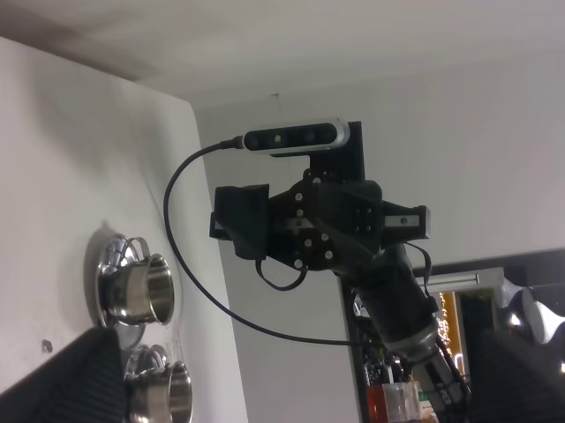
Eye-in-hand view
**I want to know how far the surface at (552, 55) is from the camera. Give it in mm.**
about 865mm

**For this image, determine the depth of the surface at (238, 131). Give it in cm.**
about 92.4cm

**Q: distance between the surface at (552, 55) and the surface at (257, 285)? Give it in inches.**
about 24.2in

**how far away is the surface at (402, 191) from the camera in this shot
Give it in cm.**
about 91.5cm

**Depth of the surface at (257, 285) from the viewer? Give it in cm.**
about 93.9cm

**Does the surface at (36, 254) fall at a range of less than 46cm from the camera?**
yep

